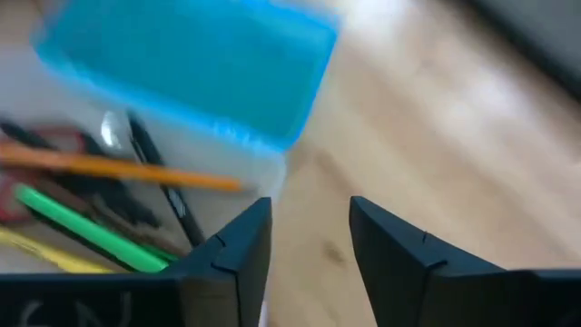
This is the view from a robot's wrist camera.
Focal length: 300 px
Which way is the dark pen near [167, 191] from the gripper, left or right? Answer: left
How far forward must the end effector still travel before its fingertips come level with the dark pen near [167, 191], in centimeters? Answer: 9.6
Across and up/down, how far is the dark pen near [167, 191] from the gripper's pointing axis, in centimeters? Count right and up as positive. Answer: (-9.8, -3.8)
